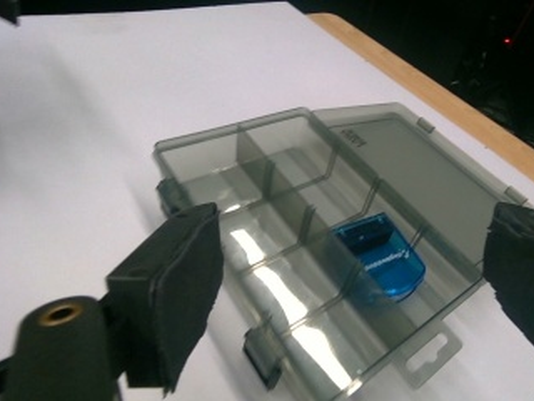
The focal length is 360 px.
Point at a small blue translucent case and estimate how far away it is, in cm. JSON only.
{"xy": [369, 236], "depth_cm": 25.5}
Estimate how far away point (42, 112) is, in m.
0.304
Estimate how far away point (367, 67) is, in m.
0.482
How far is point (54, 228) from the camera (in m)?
0.235
